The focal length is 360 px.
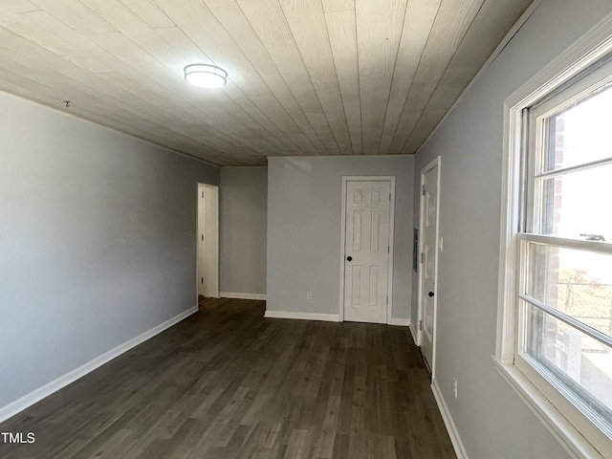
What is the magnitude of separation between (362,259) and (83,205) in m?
3.42

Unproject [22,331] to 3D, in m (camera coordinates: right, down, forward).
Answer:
(-2.11, 0.76, 2.64)

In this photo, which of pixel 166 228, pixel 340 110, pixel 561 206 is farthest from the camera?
pixel 166 228

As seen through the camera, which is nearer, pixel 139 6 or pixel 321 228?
pixel 139 6

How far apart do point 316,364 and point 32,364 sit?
94.1 inches

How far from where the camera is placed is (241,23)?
1.54 m

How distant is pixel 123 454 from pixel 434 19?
2.90 m

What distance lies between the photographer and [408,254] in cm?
489

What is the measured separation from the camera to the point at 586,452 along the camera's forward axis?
3.19ft

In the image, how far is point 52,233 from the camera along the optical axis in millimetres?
2883

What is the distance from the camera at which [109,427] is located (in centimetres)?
247

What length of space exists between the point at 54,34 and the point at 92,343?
274 centimetres

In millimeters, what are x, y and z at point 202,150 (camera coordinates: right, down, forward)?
(-1350, -1027, 4625)

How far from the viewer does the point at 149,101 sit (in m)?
2.62

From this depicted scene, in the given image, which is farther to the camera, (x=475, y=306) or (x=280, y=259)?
(x=280, y=259)

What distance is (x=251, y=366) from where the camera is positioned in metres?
3.53

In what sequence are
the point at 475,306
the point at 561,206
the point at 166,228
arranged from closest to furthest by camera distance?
1. the point at 561,206
2. the point at 475,306
3. the point at 166,228

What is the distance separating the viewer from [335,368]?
3.51 metres

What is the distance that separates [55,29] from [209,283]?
203 inches

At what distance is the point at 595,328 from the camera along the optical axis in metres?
1.05

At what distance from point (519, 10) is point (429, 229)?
245cm

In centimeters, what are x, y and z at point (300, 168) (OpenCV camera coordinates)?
(-8, -87, 510)

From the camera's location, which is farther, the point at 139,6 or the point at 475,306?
the point at 475,306
